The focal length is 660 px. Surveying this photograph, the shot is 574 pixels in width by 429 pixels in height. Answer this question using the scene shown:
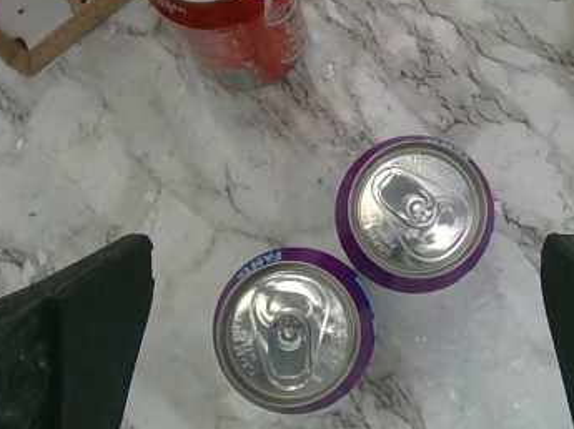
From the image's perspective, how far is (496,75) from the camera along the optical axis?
0.364 metres

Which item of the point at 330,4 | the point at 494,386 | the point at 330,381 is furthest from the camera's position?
the point at 330,4

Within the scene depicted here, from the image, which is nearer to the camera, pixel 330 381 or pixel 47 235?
pixel 330 381

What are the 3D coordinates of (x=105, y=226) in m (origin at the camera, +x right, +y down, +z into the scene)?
(-0.100, 0.006, 0.384)

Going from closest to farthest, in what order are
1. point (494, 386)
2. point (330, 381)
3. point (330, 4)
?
point (330, 381)
point (494, 386)
point (330, 4)

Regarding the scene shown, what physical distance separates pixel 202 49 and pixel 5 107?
0.152 m

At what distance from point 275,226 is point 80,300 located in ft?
0.841

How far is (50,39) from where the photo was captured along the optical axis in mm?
390

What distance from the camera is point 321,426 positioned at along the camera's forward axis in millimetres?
359

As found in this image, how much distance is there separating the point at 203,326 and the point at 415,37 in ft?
0.665

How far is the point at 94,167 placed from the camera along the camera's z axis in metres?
0.388

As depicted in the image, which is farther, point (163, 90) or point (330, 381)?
point (163, 90)

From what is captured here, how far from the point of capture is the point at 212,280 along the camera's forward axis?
373 millimetres

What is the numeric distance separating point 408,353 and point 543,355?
7.4 cm

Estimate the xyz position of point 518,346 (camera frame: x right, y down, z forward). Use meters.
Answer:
(0.126, 0.072, 0.349)

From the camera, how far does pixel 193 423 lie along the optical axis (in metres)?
0.368

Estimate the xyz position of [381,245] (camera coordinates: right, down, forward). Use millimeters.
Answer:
(37, 12, 252)

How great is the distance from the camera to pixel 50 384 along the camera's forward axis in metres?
0.108

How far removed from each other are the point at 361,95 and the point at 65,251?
18.7cm

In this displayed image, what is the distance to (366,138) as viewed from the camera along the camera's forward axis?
14.57 inches

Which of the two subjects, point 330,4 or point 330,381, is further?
point 330,4

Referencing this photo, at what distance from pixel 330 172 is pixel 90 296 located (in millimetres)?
259

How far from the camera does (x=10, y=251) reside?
38.9 cm
